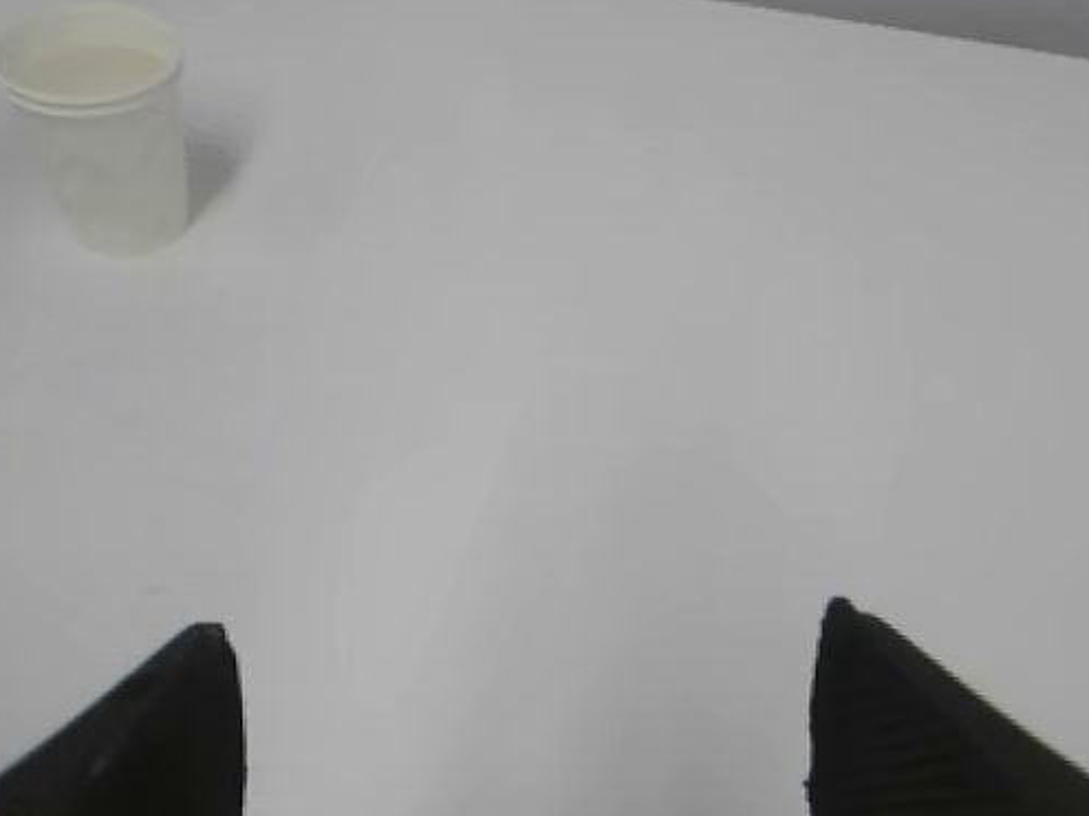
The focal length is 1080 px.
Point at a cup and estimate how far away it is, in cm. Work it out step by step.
Location: (93, 124)
Endpoints: (42, 156), (180, 92)
Apparent size = √((180 − 42)² + (156 − 92)²) = 152 px
True size ≈ 6.0 cm
Depth = focal length × true size / apparent size = 1080 × 6.0 / 152 = 42.6 cm
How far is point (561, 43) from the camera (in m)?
0.612
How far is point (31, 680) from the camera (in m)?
0.353
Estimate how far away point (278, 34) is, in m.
0.590
